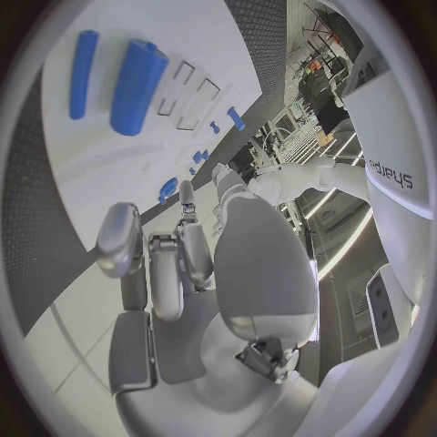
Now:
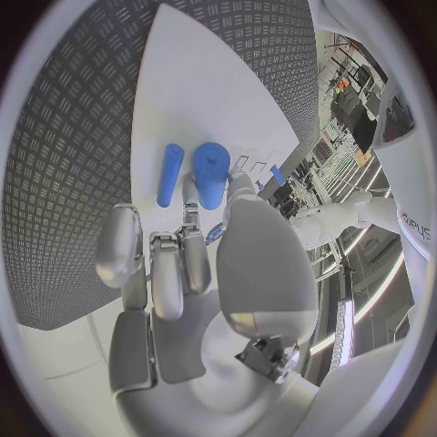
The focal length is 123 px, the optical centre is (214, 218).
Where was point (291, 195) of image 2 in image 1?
[252, 163]
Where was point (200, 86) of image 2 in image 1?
out of view
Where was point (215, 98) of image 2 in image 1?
out of view
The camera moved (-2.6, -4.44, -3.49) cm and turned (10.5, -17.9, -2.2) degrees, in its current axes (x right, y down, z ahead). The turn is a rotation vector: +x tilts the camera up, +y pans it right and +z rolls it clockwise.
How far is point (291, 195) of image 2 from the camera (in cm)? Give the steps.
In image 1: (252, 163)
Lens distortion: too large to triangulate
Estimated depth ≈ 154.7 cm
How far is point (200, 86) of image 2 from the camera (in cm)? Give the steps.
In image 1: out of view, so can't triangulate
Estimated depth ≈ 6.3 cm
